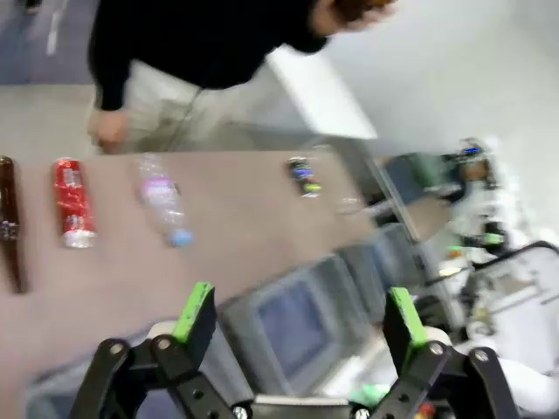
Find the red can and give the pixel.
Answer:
(73, 201)

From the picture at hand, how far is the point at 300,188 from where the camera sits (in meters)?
0.790

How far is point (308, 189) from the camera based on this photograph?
799 millimetres

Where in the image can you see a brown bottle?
(10,219)
